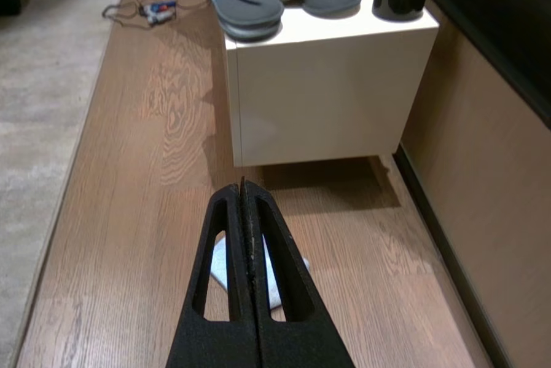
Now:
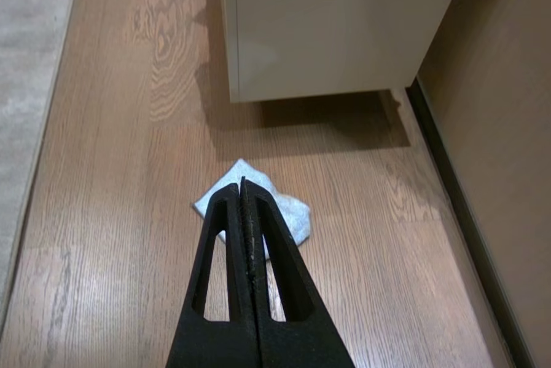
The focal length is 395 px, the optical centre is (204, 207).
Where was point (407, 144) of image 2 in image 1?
[397, 204]
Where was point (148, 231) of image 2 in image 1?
[157, 283]
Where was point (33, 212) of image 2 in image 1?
[49, 265]
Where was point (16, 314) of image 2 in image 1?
[26, 362]
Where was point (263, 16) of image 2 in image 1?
[261, 93]
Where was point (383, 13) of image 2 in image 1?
[364, 91]
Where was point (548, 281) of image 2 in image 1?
[536, 324]
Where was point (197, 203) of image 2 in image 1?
hidden
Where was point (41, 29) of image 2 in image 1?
[67, 107]
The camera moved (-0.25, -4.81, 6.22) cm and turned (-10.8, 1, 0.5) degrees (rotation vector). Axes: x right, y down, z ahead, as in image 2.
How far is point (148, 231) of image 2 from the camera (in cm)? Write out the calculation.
In image 1: (157, 283)
Lens distortion: small
With the camera's turn undone = (157, 283) rotated by (10.8, -1, -0.5) degrees = (151, 208)
Disparity in y = 208 - 231 = -23 px
Pixels from centre = 208 - 207 = 1 px
Depth = (focal length × move down - pixels from centre × move ahead) / disparity = (395 × (-4.81) - 1 × 6.22) / (-23) = (-1899.95 - 6.22) / (-23) = -1906.17 / (-23) = 82.9 cm
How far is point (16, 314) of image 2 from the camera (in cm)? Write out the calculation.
In image 1: (26, 362)
Lens distortion: small
With the camera's turn undone = (26, 362) rotated by (10.8, -1, -0.5) degrees = (28, 283)
Disparity in y = 283 - 314 = -31 px
Pixels from centre = 283 - 207 = 76 px
Depth = (focal length × move down - pixels from centre × move ahead) / disparity = (395 × (-4.81) - 76 × 6.22) / (-31) = (-1899.95 - 472.72) / (-31) = -2372.67 / (-31) = 76.5 cm
